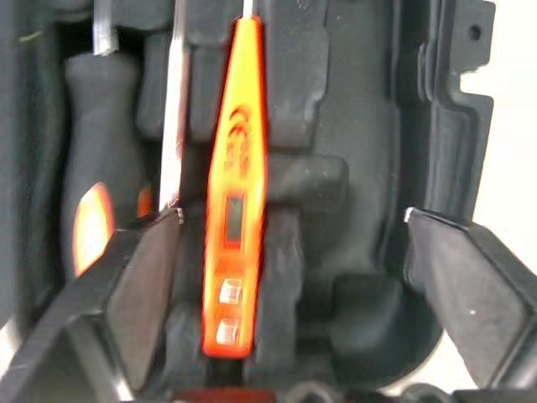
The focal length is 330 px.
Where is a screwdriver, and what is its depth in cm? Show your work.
Position in the image: (237, 174)
Opposite edges: (209, 177), (266, 180)
Span in the image = sqrt((266 - 209)^2 + (180 - 177)^2) = 57 px
True span: about 1.7 cm
Depth = focal length * true span / span in the image = 330 * 1.7 / 57 = 9.8 cm
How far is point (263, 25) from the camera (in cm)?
9.5
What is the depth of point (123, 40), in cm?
9.3
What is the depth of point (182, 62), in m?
0.10
